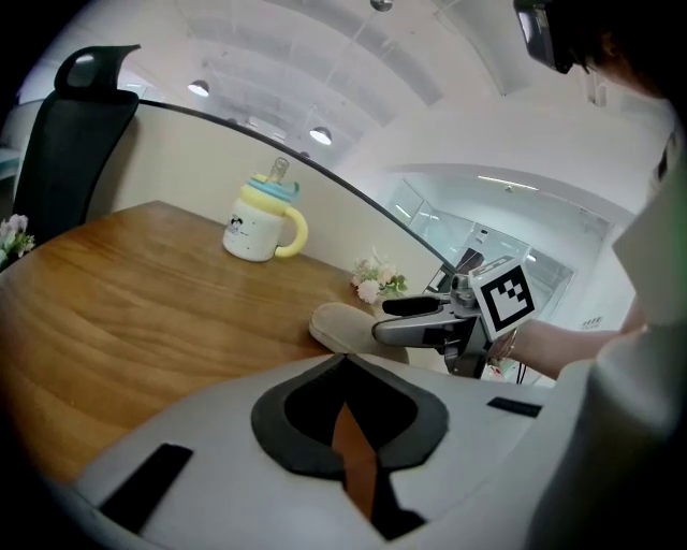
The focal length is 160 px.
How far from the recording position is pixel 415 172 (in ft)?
7.486

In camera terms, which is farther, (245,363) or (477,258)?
(477,258)

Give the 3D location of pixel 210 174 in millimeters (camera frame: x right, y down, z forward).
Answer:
(-364, -270, 323)

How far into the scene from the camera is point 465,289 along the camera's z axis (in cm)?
17.5

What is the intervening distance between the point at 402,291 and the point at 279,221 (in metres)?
0.378

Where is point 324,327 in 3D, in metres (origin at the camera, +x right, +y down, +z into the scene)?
(-0.027, 0.073, 0.212)

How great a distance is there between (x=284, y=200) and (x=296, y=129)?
6021 millimetres

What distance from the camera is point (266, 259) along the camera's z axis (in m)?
0.339

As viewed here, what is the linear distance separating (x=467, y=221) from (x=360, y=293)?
12.142 ft

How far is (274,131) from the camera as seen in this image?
12.962 feet

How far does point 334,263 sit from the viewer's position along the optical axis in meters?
0.582

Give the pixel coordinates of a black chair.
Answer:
(76, 141)

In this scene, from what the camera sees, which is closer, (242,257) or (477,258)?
(242,257)

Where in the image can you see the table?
[129, 301]

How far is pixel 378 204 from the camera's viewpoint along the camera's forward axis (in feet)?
1.963

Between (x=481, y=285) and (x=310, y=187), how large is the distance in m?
0.483

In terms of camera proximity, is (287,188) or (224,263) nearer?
(224,263)

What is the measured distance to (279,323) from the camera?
8.39 inches

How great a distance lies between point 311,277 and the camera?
1.307 ft
